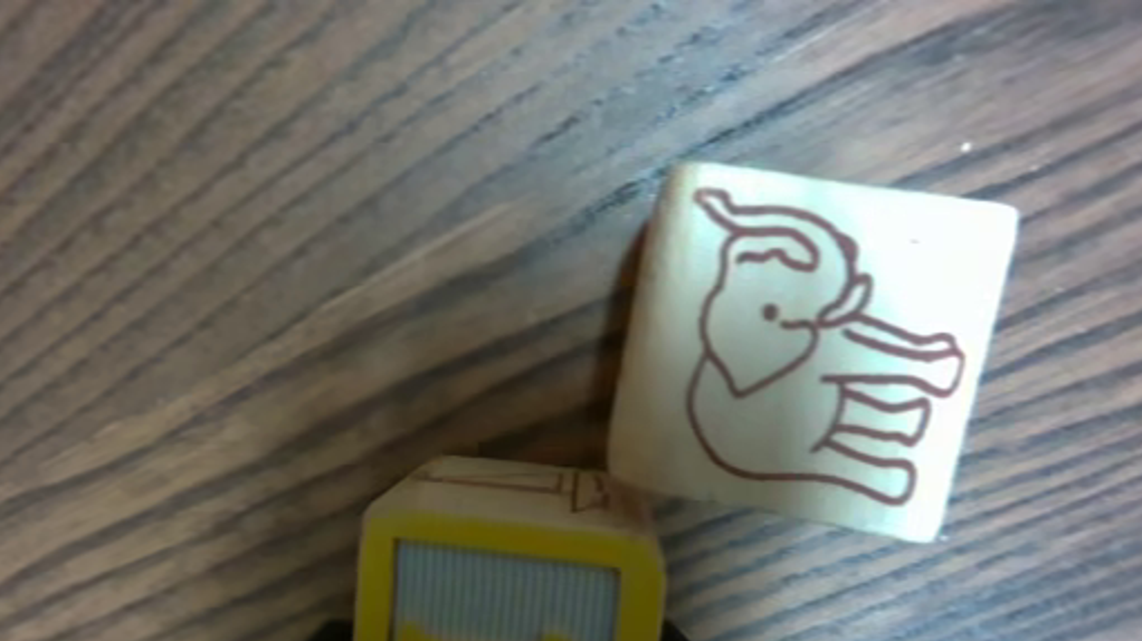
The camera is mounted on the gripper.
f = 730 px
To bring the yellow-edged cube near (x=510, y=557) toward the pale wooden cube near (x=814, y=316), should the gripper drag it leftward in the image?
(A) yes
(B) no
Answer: B
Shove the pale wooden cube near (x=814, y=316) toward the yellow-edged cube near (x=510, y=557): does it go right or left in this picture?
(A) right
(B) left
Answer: B
